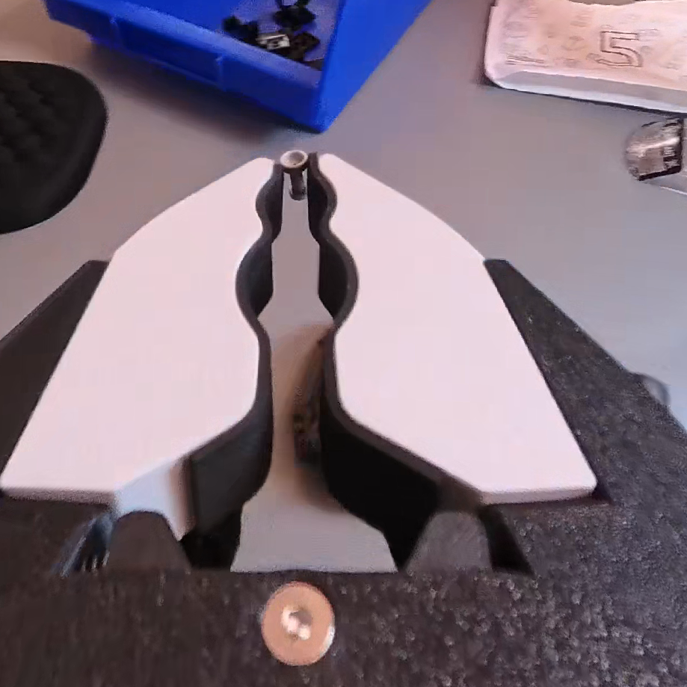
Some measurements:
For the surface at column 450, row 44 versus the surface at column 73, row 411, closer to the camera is the surface at column 73, row 411.
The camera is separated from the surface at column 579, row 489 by 7cm.
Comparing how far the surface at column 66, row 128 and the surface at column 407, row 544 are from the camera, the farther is the surface at column 66, row 128.
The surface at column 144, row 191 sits 31cm from the camera.
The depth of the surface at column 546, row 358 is 8cm.
